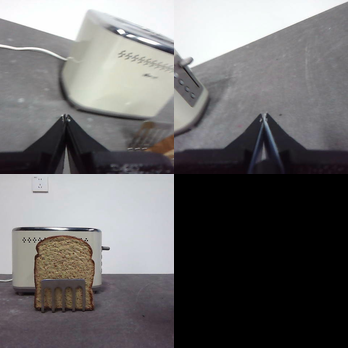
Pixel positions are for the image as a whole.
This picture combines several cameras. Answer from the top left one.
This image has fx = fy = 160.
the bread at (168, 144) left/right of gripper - right
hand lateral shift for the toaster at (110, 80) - right: 8 cm
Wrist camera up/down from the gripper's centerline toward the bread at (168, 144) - down
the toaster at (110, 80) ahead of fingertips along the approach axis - 17 cm
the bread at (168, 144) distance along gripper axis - 8 cm
